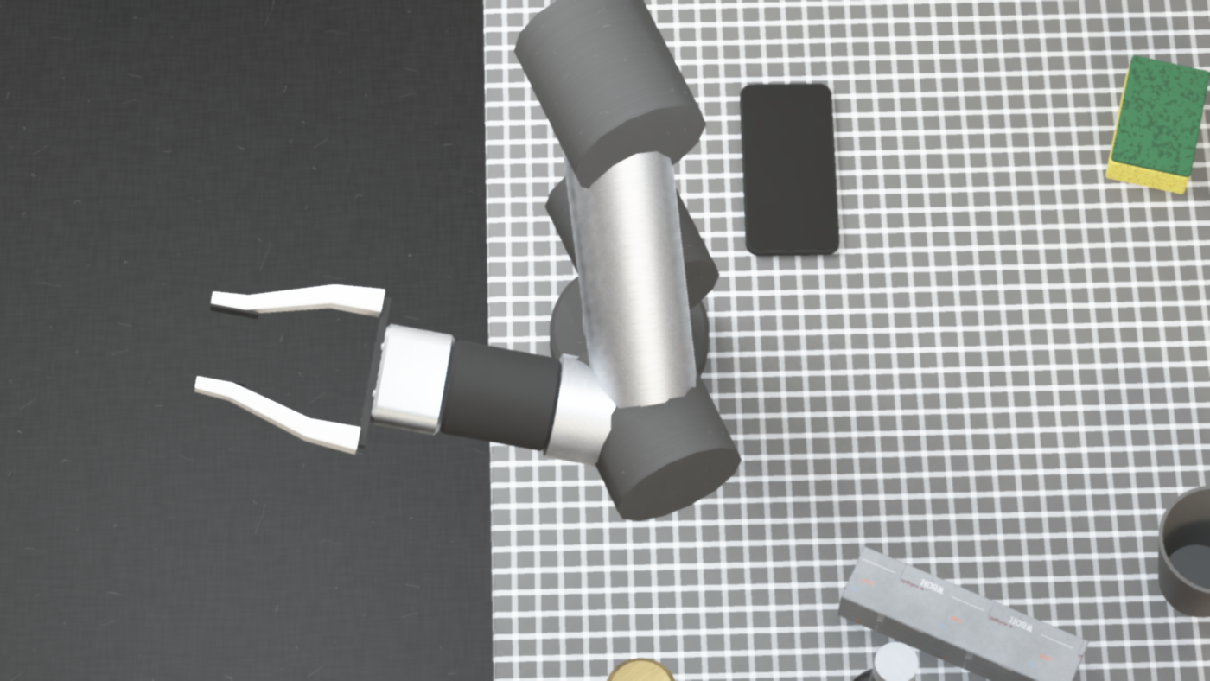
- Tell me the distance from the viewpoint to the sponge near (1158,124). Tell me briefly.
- The range from the camera to the sponge near (1158,124) is 2.63 m.
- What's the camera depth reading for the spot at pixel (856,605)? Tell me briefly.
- The distance between the lens and the spot at pixel (856,605) is 2.45 m.
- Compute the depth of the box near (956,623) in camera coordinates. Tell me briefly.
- Looking through the camera, the box near (956,623) is about 2.44 m away.
